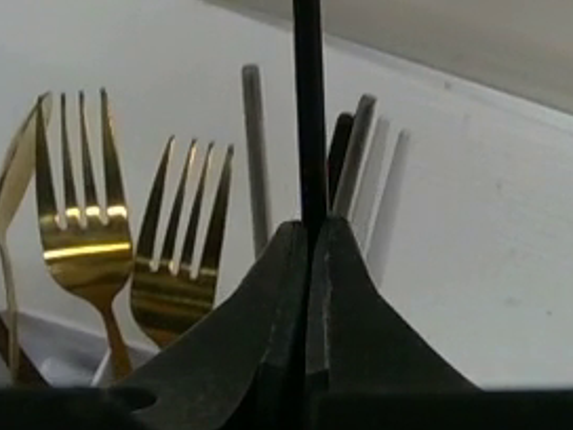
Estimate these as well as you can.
Q1. Does the spot at pixel 41,344 fall at a range of less than 67 centimeters from the camera? Reply YES or NO.
A1. YES

Q2. Does the spot at pixel 102,34 fall at a range of less than 20 centimeters from the camera? Reply YES or NO.
A2. NO

Q3. Does the spot at pixel 11,95 fall at a range of less than 20 centimeters from the camera? Reply YES or NO.
A3. NO

Q4. Does the spot at pixel 154,70 fall at a range of less than 20 centimeters from the camera? Reply YES or NO.
A4. NO

Q5. Does the spot at pixel 479,104 fall at a range of less than 20 centimeters from the camera? Reply YES or NO.
A5. NO

